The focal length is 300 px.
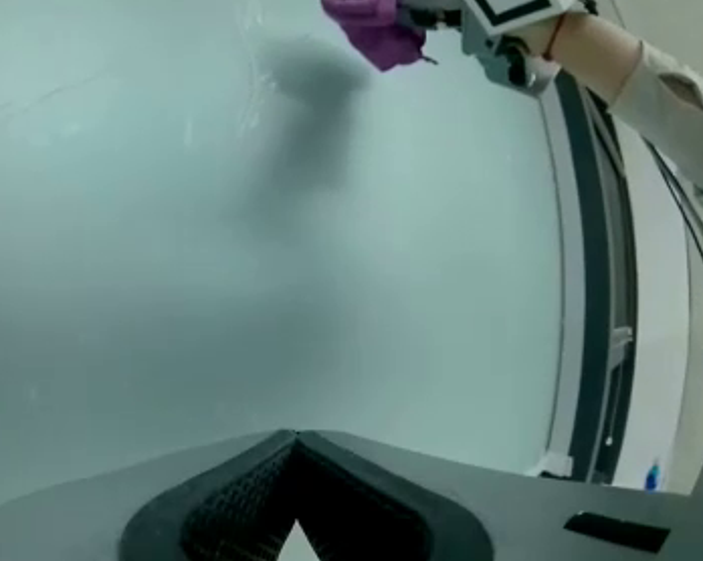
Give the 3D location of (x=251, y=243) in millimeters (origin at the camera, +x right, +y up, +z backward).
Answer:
(-81, 31, -238)

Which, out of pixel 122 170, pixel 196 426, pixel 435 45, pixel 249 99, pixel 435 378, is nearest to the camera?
pixel 122 170

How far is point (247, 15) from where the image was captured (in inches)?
9.35

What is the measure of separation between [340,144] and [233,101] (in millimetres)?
114

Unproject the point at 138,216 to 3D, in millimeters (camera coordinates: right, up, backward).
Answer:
(-152, 47, -183)

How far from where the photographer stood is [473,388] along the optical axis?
1.477ft

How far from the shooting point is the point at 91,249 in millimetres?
162

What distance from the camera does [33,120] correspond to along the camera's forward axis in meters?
0.130

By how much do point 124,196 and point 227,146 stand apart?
9.4 centimetres

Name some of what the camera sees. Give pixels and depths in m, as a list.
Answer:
- cloth (362,7): 0.228 m

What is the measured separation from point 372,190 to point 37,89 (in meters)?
0.319

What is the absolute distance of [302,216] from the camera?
0.880 feet

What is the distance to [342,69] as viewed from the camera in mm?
307

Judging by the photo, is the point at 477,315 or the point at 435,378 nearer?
the point at 435,378

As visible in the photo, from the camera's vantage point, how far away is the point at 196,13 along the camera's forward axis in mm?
206

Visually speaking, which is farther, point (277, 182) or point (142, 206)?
point (277, 182)

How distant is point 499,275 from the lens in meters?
0.500

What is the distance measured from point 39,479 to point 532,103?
3.625ft
